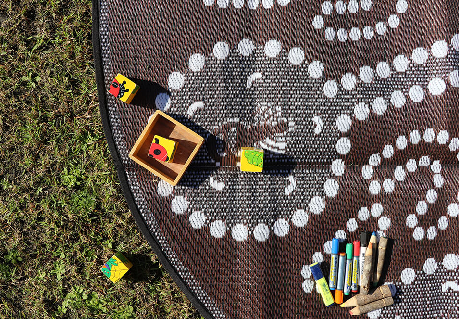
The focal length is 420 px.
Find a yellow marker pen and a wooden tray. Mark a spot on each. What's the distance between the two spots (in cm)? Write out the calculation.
Yellow marker pen: at (322, 284), depth ≈ 95.2 cm
Wooden tray: at (171, 133), depth ≈ 94.6 cm
Gap across the image ≈ 47.8 cm
Depth gap = 95.2 - 94.6 = 0.6 cm
Distance = √(gap across the image² + depth gap²) = √(47.8² + 0.6²) = 47.8 cm
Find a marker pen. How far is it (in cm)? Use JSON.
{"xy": [348, 269], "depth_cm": 95.9}
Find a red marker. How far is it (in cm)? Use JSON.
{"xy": [355, 266], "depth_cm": 96.1}
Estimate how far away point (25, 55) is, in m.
1.117
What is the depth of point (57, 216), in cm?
112.2
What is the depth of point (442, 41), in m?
0.948
